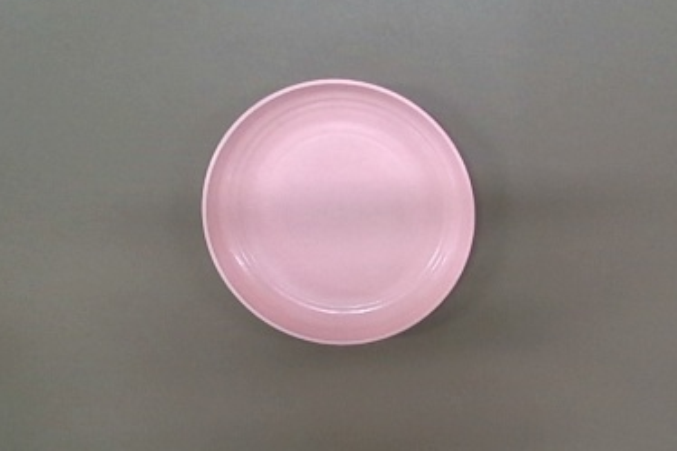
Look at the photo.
Prompt: would the pink plate near (337, 189) be more than 44 centimeters across
Response: no

